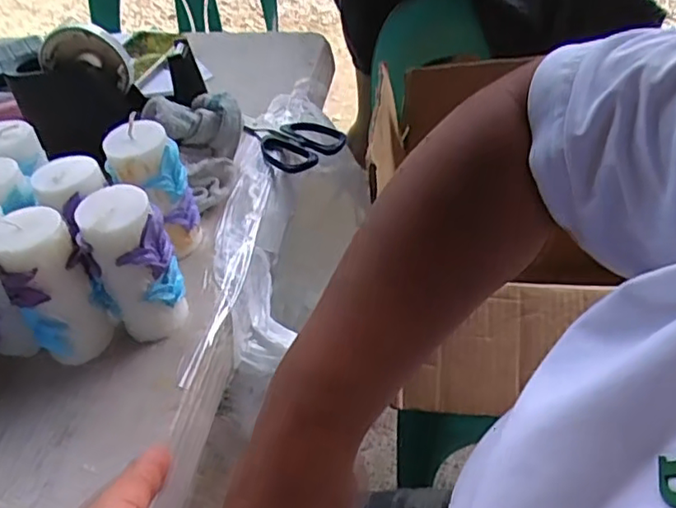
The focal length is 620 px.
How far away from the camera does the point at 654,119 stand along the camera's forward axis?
24.7 cm

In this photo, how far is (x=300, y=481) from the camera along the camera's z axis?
0.973 ft

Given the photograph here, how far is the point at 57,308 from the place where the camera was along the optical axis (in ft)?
1.366

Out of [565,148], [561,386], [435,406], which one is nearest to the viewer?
[561,386]

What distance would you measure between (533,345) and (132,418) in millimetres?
368

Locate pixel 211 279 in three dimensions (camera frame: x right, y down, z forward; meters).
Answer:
(-0.103, 0.020, 0.509)

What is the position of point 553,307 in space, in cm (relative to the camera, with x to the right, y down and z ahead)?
(20.6, 5.1, 58.1)

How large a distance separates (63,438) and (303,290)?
413mm

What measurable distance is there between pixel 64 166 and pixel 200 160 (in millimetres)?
148

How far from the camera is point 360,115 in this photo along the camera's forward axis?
115.2 cm

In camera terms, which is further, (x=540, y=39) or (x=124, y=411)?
(x=540, y=39)

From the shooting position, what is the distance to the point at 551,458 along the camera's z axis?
202 mm

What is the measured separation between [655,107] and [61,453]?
1.286 ft

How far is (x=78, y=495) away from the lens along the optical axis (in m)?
0.382

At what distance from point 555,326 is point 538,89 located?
34.5 cm

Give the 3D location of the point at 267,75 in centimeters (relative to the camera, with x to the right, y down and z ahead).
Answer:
(-8.7, -22.1, 76.9)

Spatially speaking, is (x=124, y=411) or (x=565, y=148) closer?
(x=565, y=148)

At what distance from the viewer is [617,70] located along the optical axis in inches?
10.52

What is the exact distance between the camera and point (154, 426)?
1.343 feet

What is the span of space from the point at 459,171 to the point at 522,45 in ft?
2.110

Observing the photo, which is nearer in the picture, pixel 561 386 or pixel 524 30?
pixel 561 386

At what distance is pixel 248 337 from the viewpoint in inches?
20.24

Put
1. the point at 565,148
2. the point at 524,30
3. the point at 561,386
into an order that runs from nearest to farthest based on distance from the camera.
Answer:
the point at 561,386 → the point at 565,148 → the point at 524,30
